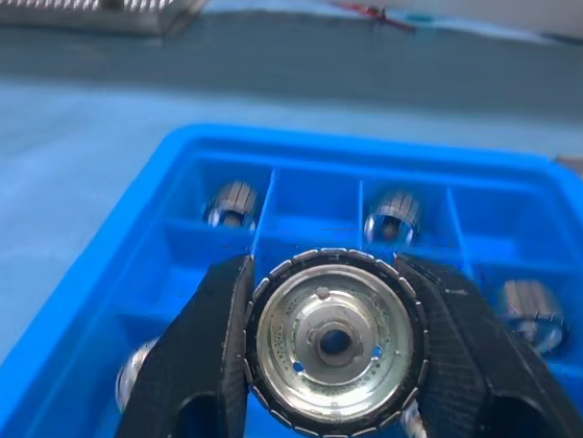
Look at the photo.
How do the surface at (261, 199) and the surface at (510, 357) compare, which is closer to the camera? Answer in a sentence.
Of the surface at (261, 199) and the surface at (510, 357), the lower depth value goes to the surface at (510, 357).

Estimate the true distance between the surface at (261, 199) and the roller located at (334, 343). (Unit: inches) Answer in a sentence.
From the surface at (261, 199) to the roller located at (334, 343) it is 6.3 inches.

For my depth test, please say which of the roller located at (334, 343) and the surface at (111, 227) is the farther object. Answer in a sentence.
In this photo, of the roller located at (334, 343) and the surface at (111, 227), the more distant one is the surface at (111, 227).

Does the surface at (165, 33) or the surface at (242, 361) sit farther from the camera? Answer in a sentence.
Between the surface at (165, 33) and the surface at (242, 361), the more distant from the lens is the surface at (165, 33).

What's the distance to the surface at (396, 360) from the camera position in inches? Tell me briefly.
The surface at (396, 360) is at a depth of 3.3 inches.

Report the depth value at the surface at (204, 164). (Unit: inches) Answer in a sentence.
From where the picture was taken, the surface at (204, 164) is about 9.3 inches away.

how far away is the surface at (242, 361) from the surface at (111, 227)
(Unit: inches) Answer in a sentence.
As the crow flies, the surface at (111, 227) to the surface at (242, 361) is 4.6 inches.

